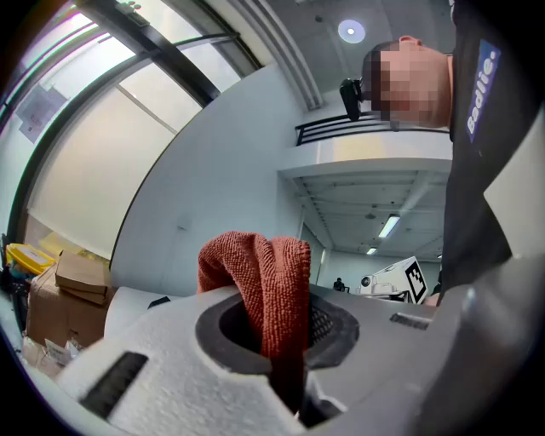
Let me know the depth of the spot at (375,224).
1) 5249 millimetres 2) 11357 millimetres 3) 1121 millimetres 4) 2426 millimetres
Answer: 4
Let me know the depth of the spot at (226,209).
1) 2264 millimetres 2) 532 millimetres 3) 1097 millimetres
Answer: 3
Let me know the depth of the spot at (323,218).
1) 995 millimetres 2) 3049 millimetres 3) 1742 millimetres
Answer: 2
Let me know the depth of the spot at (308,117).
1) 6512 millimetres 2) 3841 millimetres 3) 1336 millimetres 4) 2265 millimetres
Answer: 4
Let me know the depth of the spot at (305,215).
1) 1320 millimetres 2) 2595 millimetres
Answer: 2
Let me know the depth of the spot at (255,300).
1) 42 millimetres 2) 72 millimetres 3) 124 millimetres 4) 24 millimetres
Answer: 2
